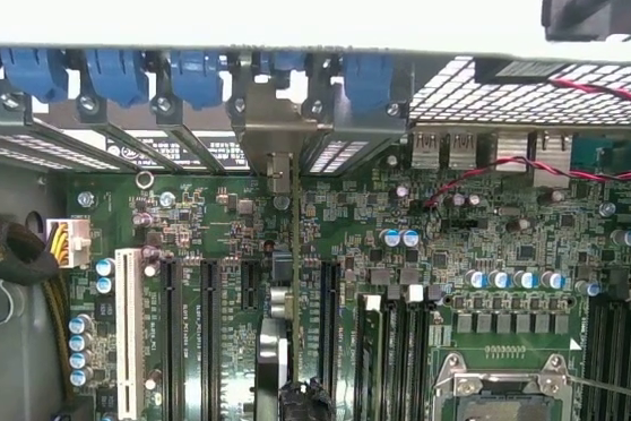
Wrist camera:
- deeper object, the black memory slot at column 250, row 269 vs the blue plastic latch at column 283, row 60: The black memory slot
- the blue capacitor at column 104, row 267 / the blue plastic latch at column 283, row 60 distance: 15.3 cm
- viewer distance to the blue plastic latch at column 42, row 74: 10.5 cm
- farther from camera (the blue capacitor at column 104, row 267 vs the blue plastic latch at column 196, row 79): The blue capacitor
